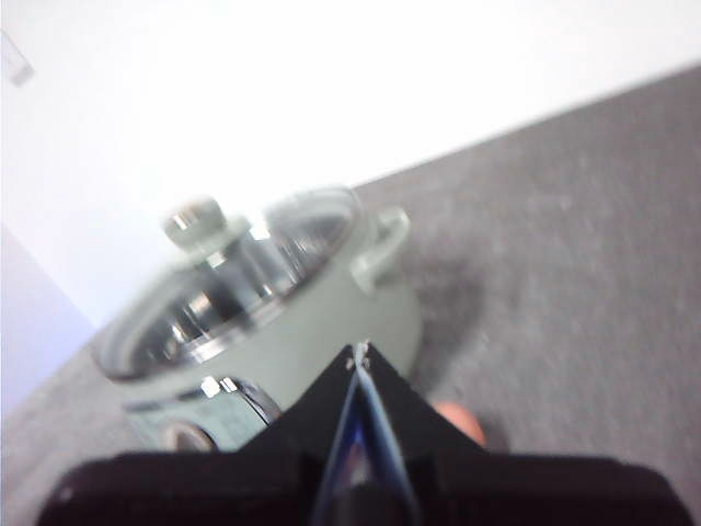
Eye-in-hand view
**What's the spatial distance between the spot at pixel (300,94) and the spot at pixel (473,111)? Use m. Answer in JSON.**
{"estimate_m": 0.297}

**Range to the spot at pixel (473,111)? Use m. Answer in JSON.**
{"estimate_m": 0.773}

**What's the z-distance of the spot at pixel (441,155) from the camera? Use m. Answer in JSON.**
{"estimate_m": 0.835}

**Is the spot at pixel (2,296) out past 0.61 m from the camera? Answer in JSON.**
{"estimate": true}

**Depth order question: does the spot at pixel (524,207) come after the spot at pixel (300,94) going away from the camera? Answer in JSON.**
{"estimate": false}

**the depth at the spot at pixel (395,254)? Use m. Answer in JSON.**
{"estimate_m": 0.334}

**What distance is there between the spot at pixel (395,254) and the spot at pixel (524,207)? Use m. Answer in JSON.**
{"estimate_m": 0.278}

**Does the gap between the lens and the spot at pixel (671,422) exceed 0.4 m? Answer in JSON.**
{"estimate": false}

